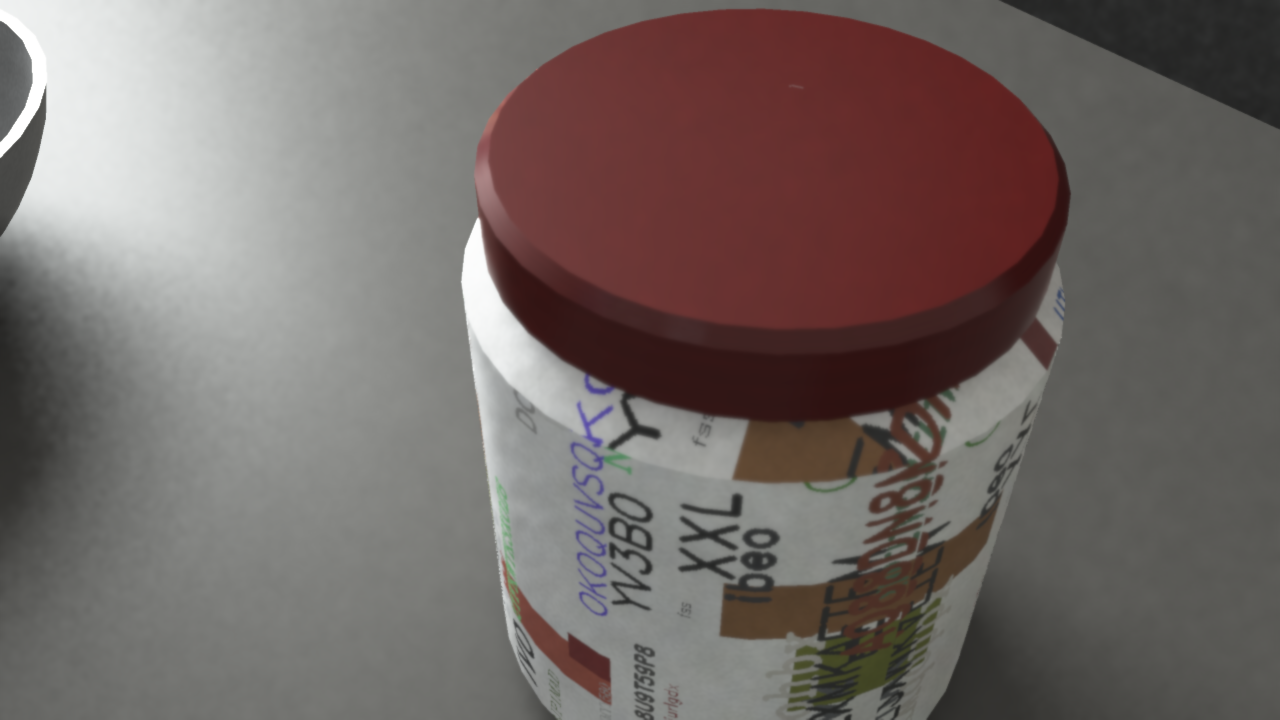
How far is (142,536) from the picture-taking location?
24.7 cm

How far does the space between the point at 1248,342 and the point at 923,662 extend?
0.493 ft

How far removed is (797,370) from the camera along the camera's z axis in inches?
5.44

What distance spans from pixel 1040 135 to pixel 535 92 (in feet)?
0.230

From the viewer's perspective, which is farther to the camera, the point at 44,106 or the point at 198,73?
the point at 198,73

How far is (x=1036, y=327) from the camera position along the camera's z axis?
162 millimetres

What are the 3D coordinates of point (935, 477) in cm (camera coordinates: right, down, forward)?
(3.7, 1.5, 15.2)

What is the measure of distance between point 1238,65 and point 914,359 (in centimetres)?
40.2

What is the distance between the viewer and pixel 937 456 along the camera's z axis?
0.149m

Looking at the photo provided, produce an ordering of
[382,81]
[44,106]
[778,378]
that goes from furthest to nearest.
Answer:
[382,81]
[44,106]
[778,378]

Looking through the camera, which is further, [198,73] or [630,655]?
[198,73]

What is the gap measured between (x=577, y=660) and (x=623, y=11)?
27.3 cm

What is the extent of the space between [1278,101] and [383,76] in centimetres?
33.4

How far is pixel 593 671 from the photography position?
0.618 ft

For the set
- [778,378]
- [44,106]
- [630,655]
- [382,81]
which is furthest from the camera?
[382,81]

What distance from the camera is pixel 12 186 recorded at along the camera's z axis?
0.903ft

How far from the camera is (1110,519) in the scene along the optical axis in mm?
250

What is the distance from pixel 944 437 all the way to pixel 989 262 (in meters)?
0.022

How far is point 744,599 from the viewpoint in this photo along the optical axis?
16.3cm

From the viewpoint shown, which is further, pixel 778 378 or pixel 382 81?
pixel 382 81

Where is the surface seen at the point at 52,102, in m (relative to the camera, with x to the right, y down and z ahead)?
(-0.177, -0.077, 0.367)

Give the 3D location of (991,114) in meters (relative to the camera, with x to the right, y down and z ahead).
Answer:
(0.049, -0.034, 0.169)

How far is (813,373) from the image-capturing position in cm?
13.9
